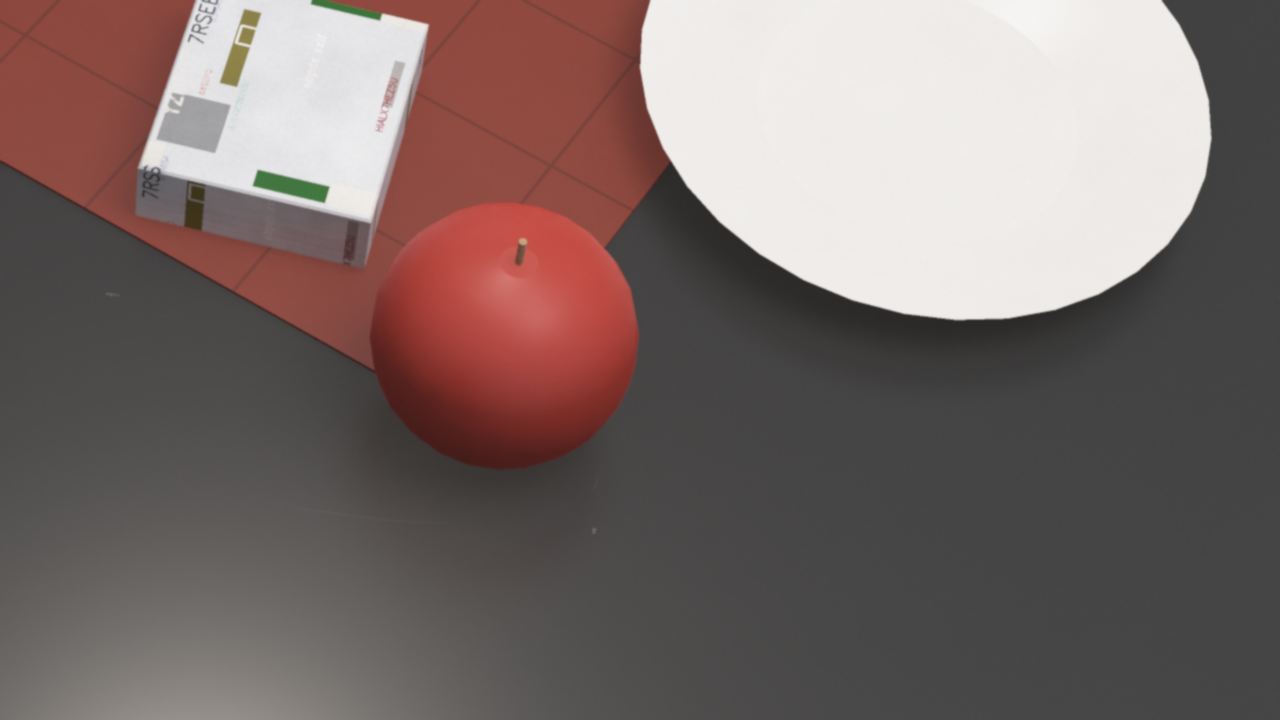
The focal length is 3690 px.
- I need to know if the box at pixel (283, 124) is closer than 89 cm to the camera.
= No.
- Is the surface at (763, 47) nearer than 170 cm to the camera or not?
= Yes.
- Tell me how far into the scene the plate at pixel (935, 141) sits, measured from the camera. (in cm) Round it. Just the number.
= 124
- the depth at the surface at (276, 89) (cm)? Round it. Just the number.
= 118
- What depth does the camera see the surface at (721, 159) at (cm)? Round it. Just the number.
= 121
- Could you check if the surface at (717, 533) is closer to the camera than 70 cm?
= No.
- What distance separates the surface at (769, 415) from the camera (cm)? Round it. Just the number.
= 117
